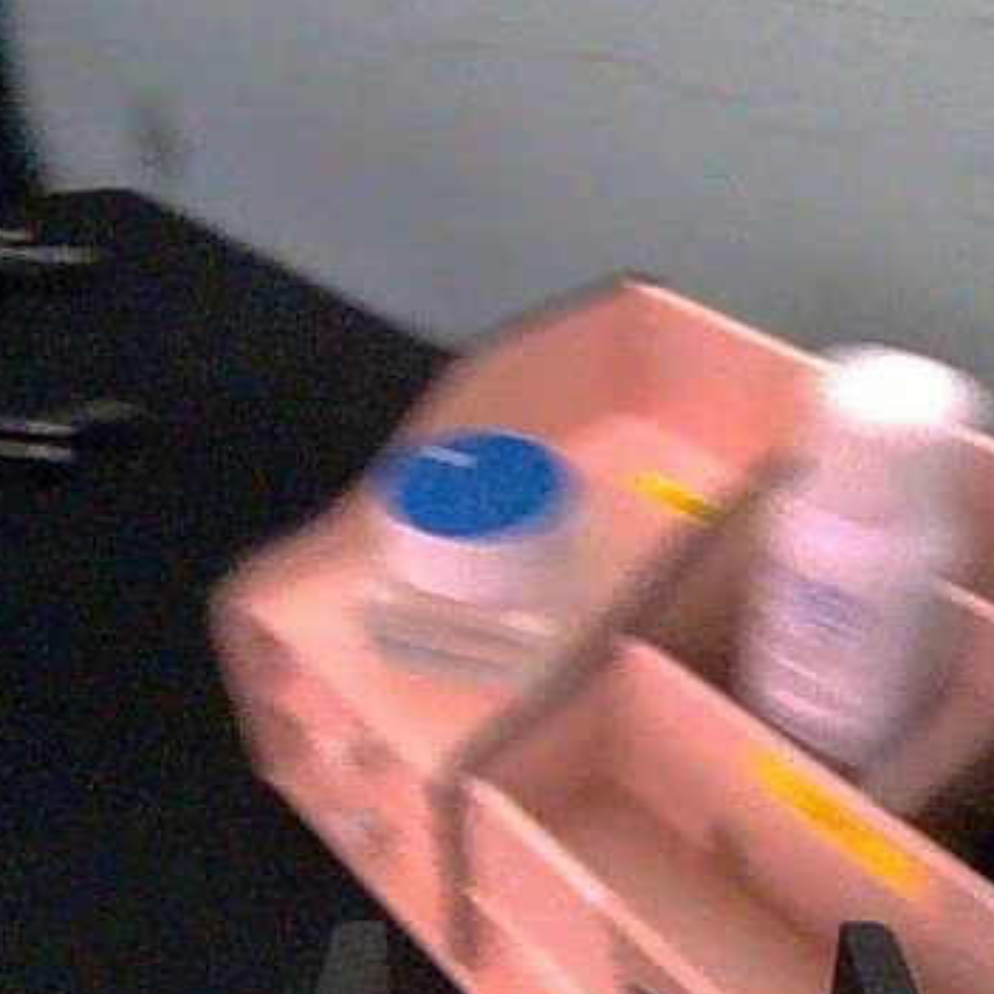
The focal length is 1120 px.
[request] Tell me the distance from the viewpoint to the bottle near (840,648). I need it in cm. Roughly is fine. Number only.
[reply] 26
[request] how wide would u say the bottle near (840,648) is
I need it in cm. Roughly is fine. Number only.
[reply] 4
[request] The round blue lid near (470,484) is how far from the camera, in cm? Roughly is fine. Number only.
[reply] 30
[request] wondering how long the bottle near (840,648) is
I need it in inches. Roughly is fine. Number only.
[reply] 4
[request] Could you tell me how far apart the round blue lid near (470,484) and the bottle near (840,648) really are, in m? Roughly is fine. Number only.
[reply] 0.11
